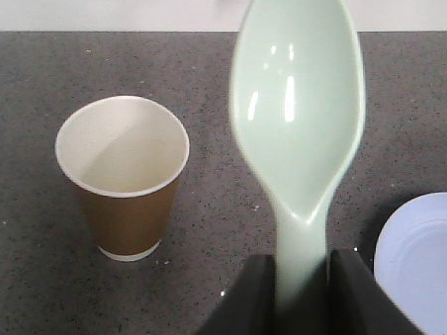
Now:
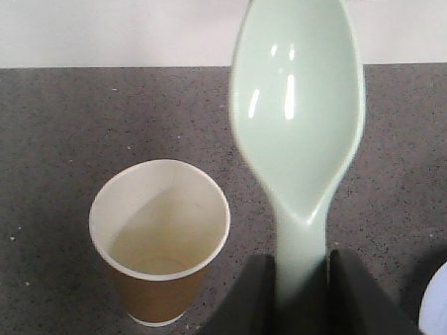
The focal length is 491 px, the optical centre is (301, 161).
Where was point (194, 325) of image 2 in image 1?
[164, 260]
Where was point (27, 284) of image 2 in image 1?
[4, 222]
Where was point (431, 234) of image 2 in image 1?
[392, 184]
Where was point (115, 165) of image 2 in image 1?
hidden
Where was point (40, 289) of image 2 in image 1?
[16, 227]
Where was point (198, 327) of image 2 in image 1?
[167, 262]
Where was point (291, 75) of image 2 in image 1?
moved
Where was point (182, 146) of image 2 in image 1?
hidden
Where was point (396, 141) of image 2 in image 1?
hidden
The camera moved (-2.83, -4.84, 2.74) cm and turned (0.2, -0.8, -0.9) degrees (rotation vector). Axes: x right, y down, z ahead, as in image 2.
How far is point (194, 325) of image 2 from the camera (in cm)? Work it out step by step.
Match in image 1: (164, 260)
Lens distortion: small
Without the rotation = (164, 260) rotated by (-0.2, 0.8, 0.9) degrees = (170, 259)
Disparity in y = 259 - 325 = -66 px
Pixels from centre = 259 - 161 = 98 px
Depth = (focal length * move down - pixels from centre * move ahead) / disparity = (491 * (-4.84) - 98 * 2.74) / (-66) = (-2376.44 - 268.52) / (-66) = -2644.96 / (-66) = 40.1 cm
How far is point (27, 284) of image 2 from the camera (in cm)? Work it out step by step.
Match in image 1: (4, 222)
Lens distortion: small
Without the rotation = (4, 222) rotated by (-0.2, 0.8, 0.9) degrees = (12, 219)
Disparity in y = 219 - 284 = -65 px
Pixels from centre = 219 - 161 = 58 px
Depth = (focal length * move down - pixels from centre * move ahead) / disparity = (491 * (-4.84) - 58 * 2.74) / (-65) = (-2376.44 - 158.92) / (-65) = -2535.36 / (-65) = 39.0 cm
